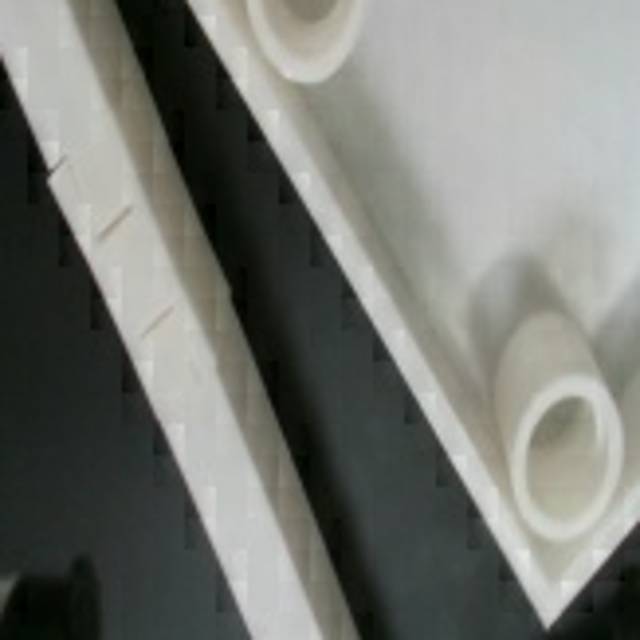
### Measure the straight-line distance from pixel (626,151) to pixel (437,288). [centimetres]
6.2

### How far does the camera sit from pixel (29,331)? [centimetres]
21.1

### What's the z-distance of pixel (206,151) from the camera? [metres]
0.196

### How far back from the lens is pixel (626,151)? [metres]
0.194

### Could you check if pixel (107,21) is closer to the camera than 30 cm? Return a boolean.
True

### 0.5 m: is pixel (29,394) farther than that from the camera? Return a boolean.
False

